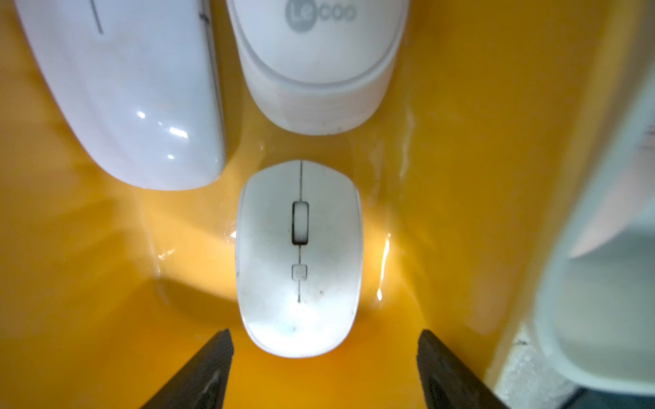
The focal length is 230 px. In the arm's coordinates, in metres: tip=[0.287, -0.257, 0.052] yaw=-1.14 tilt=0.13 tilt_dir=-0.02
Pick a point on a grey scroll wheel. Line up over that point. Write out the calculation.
Grey scroll wheel: pixel (300, 224)
Going straight down, the gripper lands at: (322, 322)
Gap right in the image ≈ -0.009 m
Gap up in the image ≈ 0.041 m
Image right, in the arm's axes = (cos(yaw), sin(yaw)) = (cos(-1.14), sin(-1.14)) = (0.418, -0.909)
Image up, in the arm's axes = (-sin(yaw), cos(yaw)) = (0.909, 0.418)
Move = gap right × image right + gap up × image up = -0.009 × (0.418, -0.909) + 0.041 × (0.909, 0.418) = (0.034, 0.025) m
New position = tip + move = (0.287, -0.257) + (0.034, 0.025) = (0.321, -0.232) m
Distance to move = √(0.034² + 0.025²) = 0.042 m
Lined up before moving (within 0.02 m)? 0.042 ≥ 0.02, so no
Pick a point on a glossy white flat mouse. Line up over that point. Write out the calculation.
Glossy white flat mouse: pixel (134, 99)
Going straight down, the gripper lands at: (322, 322)
Gap right in the image ≈ -0.070 m
Gap up in the image ≈ 0.087 m
Image right, in the arm's axes = (cos(yaw), sin(yaw)) = (cos(-1.14), sin(-1.14)) = (0.418, -0.909)
Image up, in the arm's axes = (-sin(yaw), cos(yaw)) = (0.909, 0.418)
Move = gap right × image right + gap up × image up = -0.070 × (0.418, -0.909) + 0.087 × (0.909, 0.418) = (0.050, 0.100) m
New position = tip + move = (0.287, -0.257) + (0.050, 0.100) = (0.337, -0.157) m
Distance to move = √(0.050² + 0.100²) = 0.112 m
Lined up before moving (within 0.02 m)? 0.112 ≥ 0.02, so no
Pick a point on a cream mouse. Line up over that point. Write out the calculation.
Cream mouse: pixel (315, 53)
Going straight down, the gripper lands at: (322, 322)
Gap right in the image ≈ -0.002 m
Gap up in the image ≈ 0.099 m
Image right, in the arm's axes = (cos(yaw), sin(yaw)) = (cos(-1.14), sin(-1.14)) = (0.418, -0.909)
Image up, in the arm's axes = (-sin(yaw), cos(yaw)) = (0.909, 0.418)
Move = gap right × image right + gap up × image up = -0.002 × (0.418, -0.909) + 0.099 × (0.909, 0.418) = (0.089, 0.043) m
New position = tip + move = (0.287, -0.257) + (0.089, 0.043) = (0.376, -0.214) m
Distance to move = √(0.089² + 0.043²) = 0.099 m
Lined up before moving (within 0.02 m)? 0.099 ≥ 0.02, so no
